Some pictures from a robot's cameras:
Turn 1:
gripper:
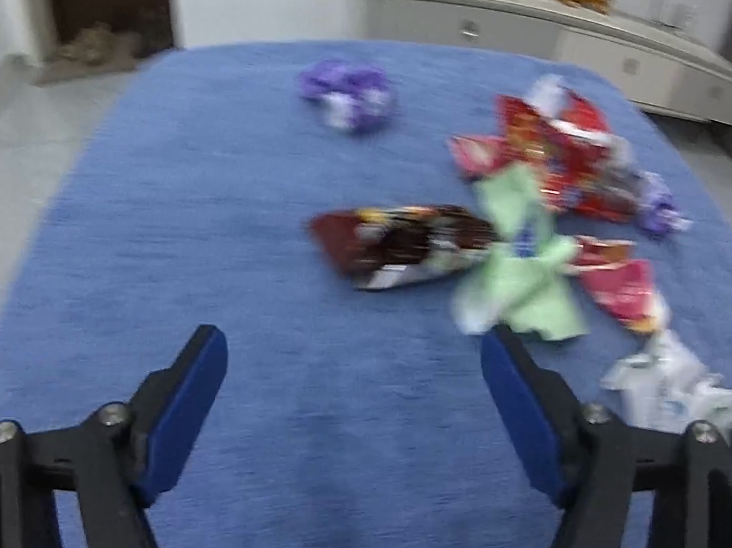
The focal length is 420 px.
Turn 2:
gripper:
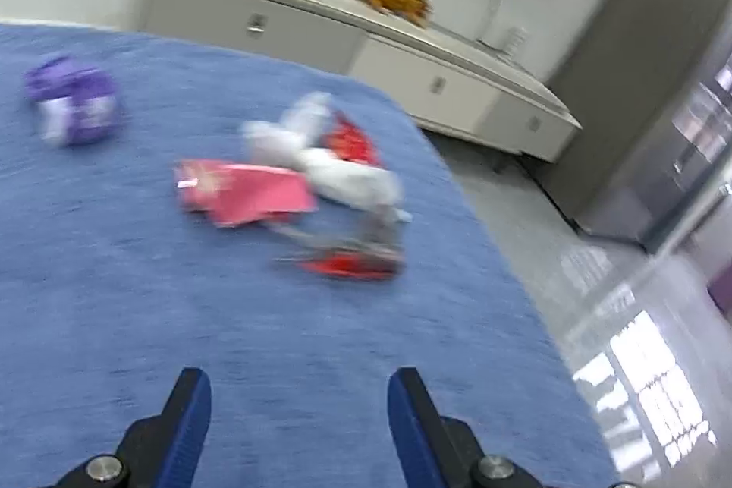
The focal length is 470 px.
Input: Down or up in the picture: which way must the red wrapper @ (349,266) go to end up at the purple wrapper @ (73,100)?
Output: up
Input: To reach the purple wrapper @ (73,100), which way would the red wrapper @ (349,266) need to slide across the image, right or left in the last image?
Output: left
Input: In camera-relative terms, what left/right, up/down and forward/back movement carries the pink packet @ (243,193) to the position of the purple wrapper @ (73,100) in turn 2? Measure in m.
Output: left by 0.112, up by 0.064 and back by 0.009
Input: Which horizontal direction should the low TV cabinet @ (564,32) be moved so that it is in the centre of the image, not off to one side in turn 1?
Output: left
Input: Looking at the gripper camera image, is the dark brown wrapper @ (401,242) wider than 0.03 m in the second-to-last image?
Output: Yes
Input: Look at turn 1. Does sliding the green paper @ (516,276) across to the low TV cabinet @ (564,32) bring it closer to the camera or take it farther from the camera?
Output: farther
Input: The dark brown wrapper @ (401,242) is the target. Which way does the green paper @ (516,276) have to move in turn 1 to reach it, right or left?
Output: left
